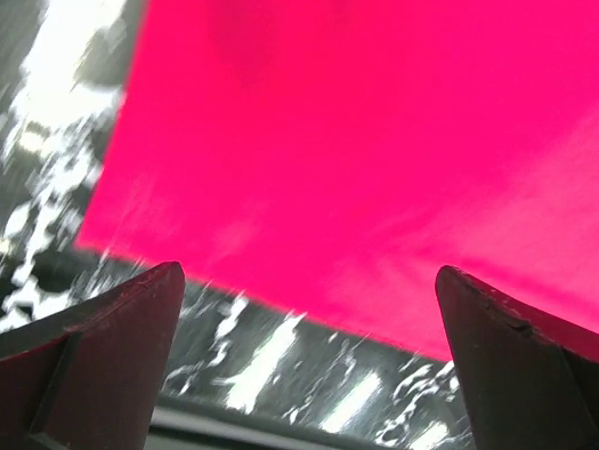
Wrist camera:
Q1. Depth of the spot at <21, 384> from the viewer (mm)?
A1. 70

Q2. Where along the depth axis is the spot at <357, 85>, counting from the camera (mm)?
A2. 190

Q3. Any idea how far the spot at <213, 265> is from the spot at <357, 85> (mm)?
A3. 114

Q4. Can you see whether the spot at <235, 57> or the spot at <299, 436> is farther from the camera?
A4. spot at <299, 436>

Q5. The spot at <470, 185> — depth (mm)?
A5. 225

